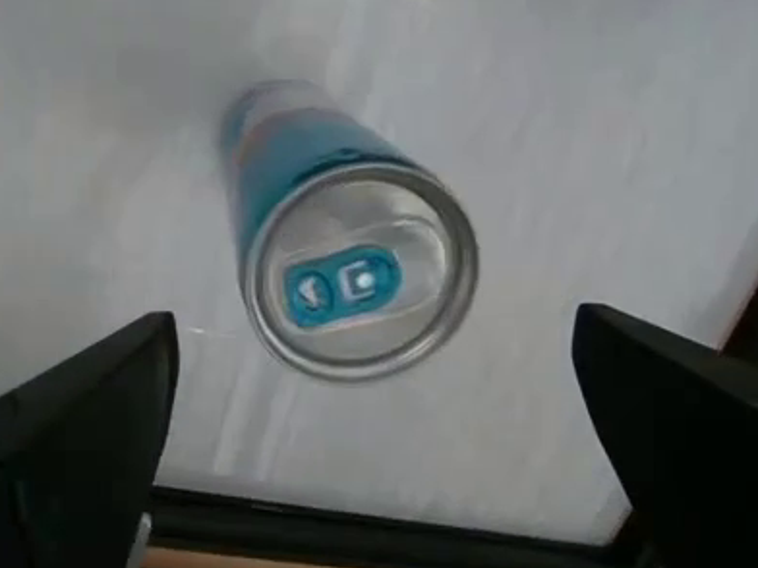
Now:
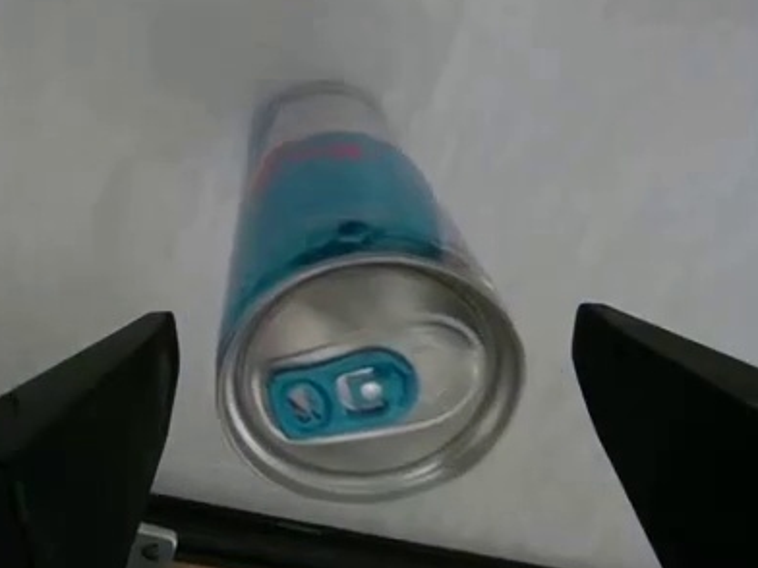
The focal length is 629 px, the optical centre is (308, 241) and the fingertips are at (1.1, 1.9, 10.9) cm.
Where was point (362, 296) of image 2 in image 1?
[355, 201]
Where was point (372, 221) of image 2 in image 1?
[357, 148]
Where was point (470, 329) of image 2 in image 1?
[437, 228]
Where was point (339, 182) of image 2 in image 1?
[322, 131]
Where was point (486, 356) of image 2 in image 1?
[450, 250]
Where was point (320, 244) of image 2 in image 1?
[320, 163]
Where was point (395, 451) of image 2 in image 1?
[384, 337]
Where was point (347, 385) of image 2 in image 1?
[346, 276]
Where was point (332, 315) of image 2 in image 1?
[333, 217]
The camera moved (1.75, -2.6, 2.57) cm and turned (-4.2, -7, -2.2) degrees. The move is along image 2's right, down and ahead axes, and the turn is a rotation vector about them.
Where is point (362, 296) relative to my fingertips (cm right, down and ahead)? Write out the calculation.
In image 1: (355, 201)
Lens distortion: small
Corrected for the turn = (355, 201) rotated by (4.2, 7, 2.2) degrees = (436, 157)
Parallax in y = 157 - 296 = -139 px
Pixels from centre = 157 - 241 = -84 px
Depth = (focal length × move down - pixels from centre × move ahead) / parallax = (629 × (-2.6) - (-84) × 2.57) / (-139) = (-1635.4 - (-215.88)) / (-139) = -1419.52 / (-139) = 10.2 cm
Right of the camera = (x - centre x) × depth / focal length = (362 - 308) × 10.2 / 629 = 0.9 cm
Down from the camera = (y - centre y) × depth / focal length = (296 - 241) × 10.2 / 629 = 0.9 cm
Offset = (right, down, depth) - fingertips = (0.9, 0.9, 10.2) - (1.1, 1.9, 10.9) = (-0.2, -1.0, -0.7) cm
Would the fingertips close on that exact spot? maybe
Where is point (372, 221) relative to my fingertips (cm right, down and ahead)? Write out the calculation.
In image 1: (357, 148)
Lens distortion: small
Corrected for the turn = (357, 148) rotated by (4.2, 7, 2.2) degrees = (441, 102)
Parallax in y = 102 - 221 = -119 px
Pixels from centre = 102 - 241 = -139 px
Depth = (focal length × move down - pixels from centre × move ahead) / parallax = (629 × (-2.6) - (-139) × 2.57) / (-119) = (-1635.4 - (-357.23)) / (-119) = -1278.17 / (-119) = 10.7 cm
Right of the camera = (x - centre x) × depth / focal length = (372 - 308) × 10.7 / 629 = 1.1 cm
Down from the camera = (y - centre y) × depth / focal length = (221 - 241) × 10.7 / 629 = -0.3 cm
Offset = (right, down, depth) - fingertips = (1.1, -0.3, 10.7) - (1.1, 1.9, 10.9) = (0.0, -2.2, -0.2) cm
Would the fingertips close on that exact spot? no
